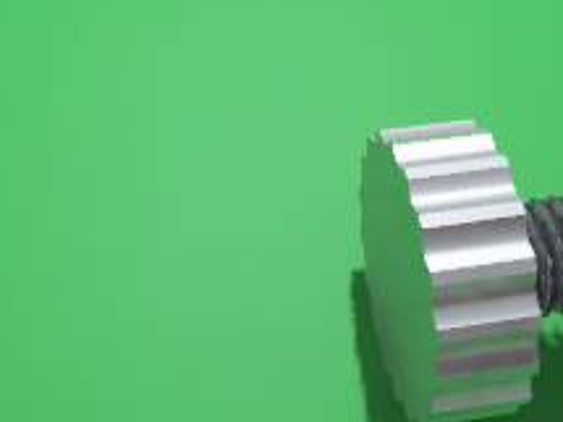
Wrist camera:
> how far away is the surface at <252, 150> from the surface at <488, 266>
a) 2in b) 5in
a
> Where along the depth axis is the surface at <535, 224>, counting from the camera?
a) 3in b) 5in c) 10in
b
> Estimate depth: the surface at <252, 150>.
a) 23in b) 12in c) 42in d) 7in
d
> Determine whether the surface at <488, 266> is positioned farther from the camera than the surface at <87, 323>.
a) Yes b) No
b
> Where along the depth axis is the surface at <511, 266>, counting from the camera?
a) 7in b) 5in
b
